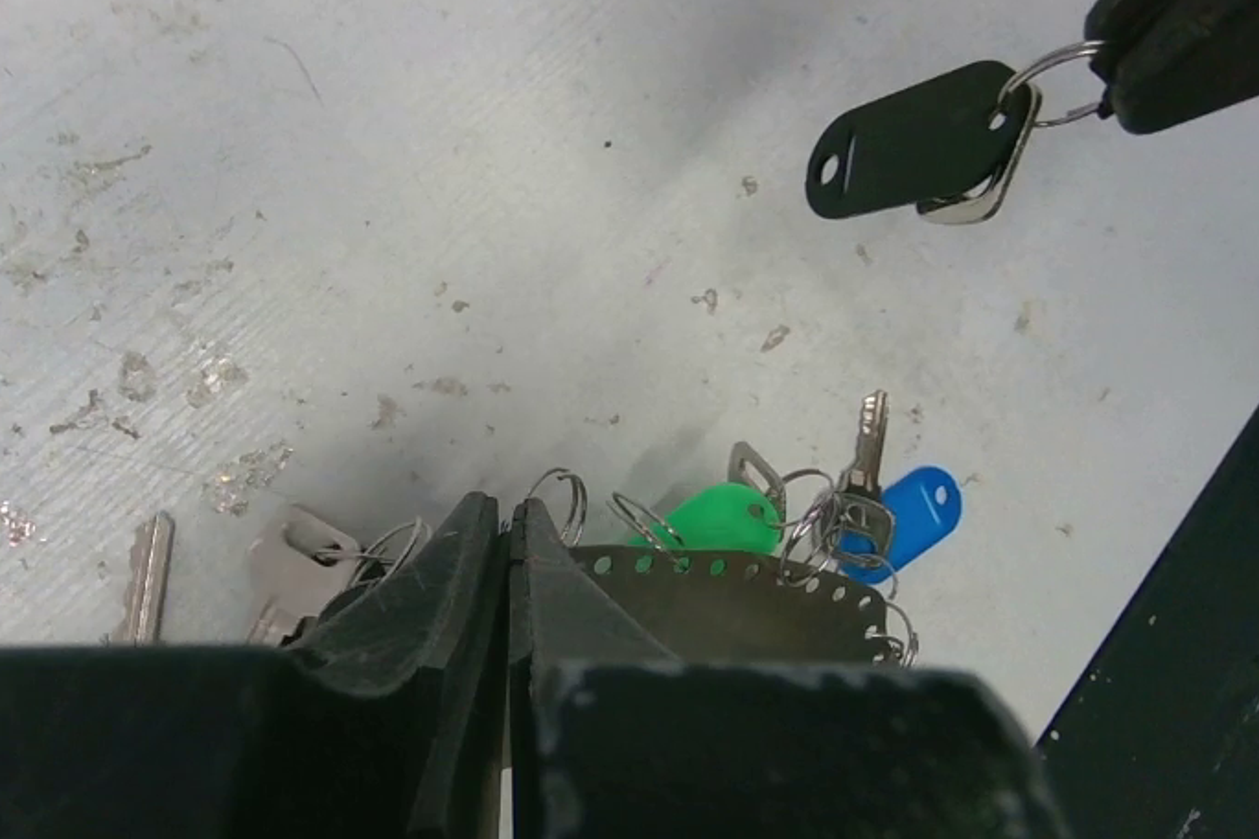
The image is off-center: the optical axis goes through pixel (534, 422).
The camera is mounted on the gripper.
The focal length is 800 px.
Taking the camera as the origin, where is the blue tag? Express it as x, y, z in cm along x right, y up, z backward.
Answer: [11.5, -2.3, -23.6]
